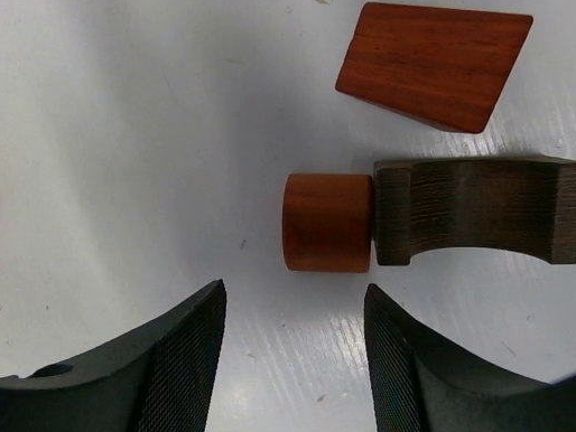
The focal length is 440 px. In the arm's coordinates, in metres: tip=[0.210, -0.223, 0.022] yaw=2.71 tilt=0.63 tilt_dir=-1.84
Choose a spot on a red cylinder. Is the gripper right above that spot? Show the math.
Red cylinder: at (328, 222)
Where the gripper would land: (300, 275)
Gap right in the image ≈ 0.011 m
Gap up in the image ≈ 0.025 m
Image right, in the arm's axes = (cos(yaw), sin(yaw)) = (cos(2.71), sin(2.71)) = (-0.908, 0.418)
Image up, in the arm's axes = (-sin(yaw), cos(yaw)) = (-0.418, -0.908)
Move = gap right · image right + gap up · image up = 0.011 · (-0.908, 0.418) + 0.025 · (-0.418, -0.908) = (-0.020, -0.018) m
New position = tip + move = (0.210, -0.223) + (-0.020, -0.018) = (0.190, -0.241) m
Length of the move = √((-0.020)² + (-0.018)²) = 0.027 m
Lined up (within 0.02 m)? 0.027 ≥ 0.02, so no
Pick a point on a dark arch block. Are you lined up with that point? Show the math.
Dark arch block: at (480, 209)
Where the gripper would land: (300, 275)
Gap right in the image ≈ 0.059 m
Gap up in the image ≈ 0.030 m
Image right, in the arm's axes = (cos(yaw), sin(yaw)) = (cos(2.71), sin(2.71)) = (-0.908, 0.418)
Image up, in the arm's axes = (-sin(yaw), cos(yaw)) = (-0.418, -0.908)
Move = gap right · image right + gap up · image up = 0.059 · (-0.908, 0.418) + 0.030 · (-0.418, -0.908) = (-0.066, -0.003) m
New position = tip + move = (0.210, -0.223) + (-0.066, -0.003) = (0.144, -0.226) m
Length of the move = √((-0.066)² + (-0.003)²) = 0.066 m
Lined up (within 0.02 m)? 0.066 ≥ 0.02, so no
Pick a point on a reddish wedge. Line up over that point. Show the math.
Reddish wedge: at (435, 48)
Where the gripper would land: (300, 275)
Gap right in the image ≈ 0.041 m
Gap up in the image ≈ 0.077 m
Image right, in the arm's axes = (cos(yaw), sin(yaw)) = (cos(2.71), sin(2.71)) = (-0.908, 0.418)
Image up, in the arm's axes = (-sin(yaw), cos(yaw)) = (-0.418, -0.908)
Move = gap right · image right + gap up · image up = 0.041 · (-0.908, 0.418) + 0.077 · (-0.418, -0.908) = (-0.069, -0.053) m
New position = tip + move = (0.210, -0.223) + (-0.069, -0.053) = (0.141, -0.276) m
Length of the move = √((-0.069)² + (-0.053)²) = 0.087 m
Lined up before moving (within 0.02 m)? 0.087 ≥ 0.02, so no
